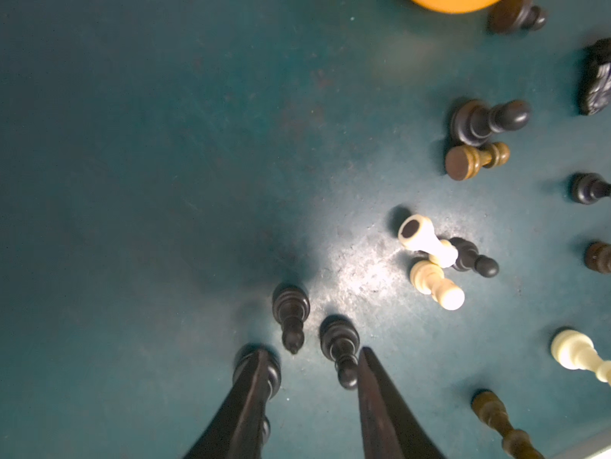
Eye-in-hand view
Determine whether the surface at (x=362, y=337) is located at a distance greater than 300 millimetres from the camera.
No.
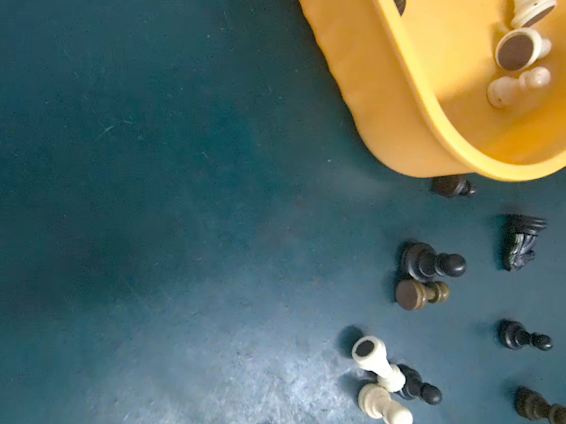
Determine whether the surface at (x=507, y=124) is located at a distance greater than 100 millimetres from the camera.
Yes.
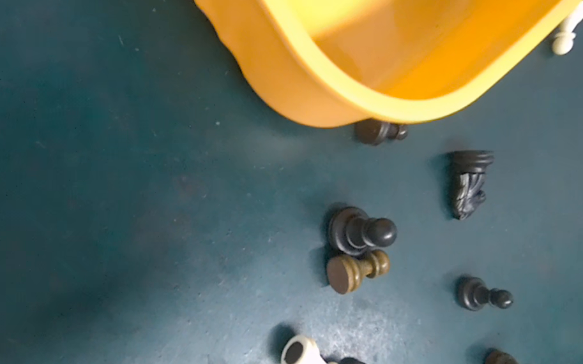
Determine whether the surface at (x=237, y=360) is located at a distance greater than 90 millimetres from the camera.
Yes.
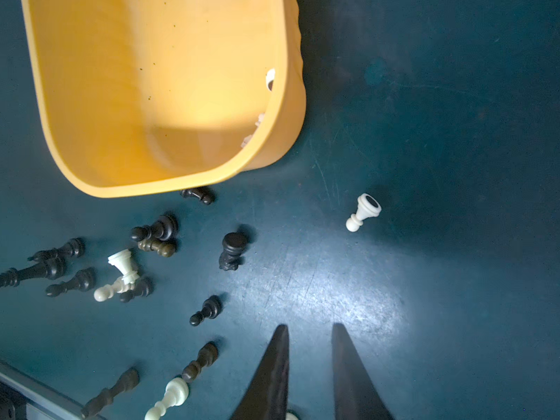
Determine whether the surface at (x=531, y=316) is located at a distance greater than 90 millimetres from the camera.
Yes.
